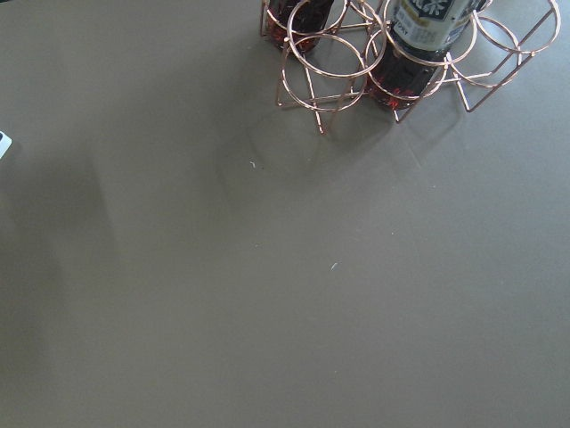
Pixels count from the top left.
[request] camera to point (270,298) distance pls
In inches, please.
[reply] 16.2 inches
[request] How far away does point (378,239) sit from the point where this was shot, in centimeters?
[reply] 43.8 centimeters
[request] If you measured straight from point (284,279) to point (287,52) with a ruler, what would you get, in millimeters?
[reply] 246 millimeters
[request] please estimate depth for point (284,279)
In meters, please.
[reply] 0.417 meters
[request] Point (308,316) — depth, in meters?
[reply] 0.411 meters
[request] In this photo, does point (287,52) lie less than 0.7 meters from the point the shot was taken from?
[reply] yes
